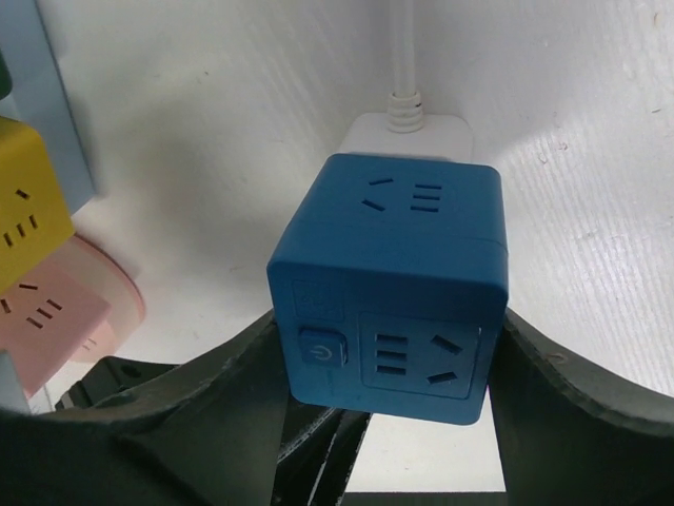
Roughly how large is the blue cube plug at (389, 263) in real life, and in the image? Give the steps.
True span ≈ 7.8 cm
Opposite edges: (370, 411), (403, 158)
Span in the image = √((403 - 370)² + (411 - 158)²) = 255 px
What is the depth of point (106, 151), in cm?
22.0
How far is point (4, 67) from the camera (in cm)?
16.4
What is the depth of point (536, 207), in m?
0.191
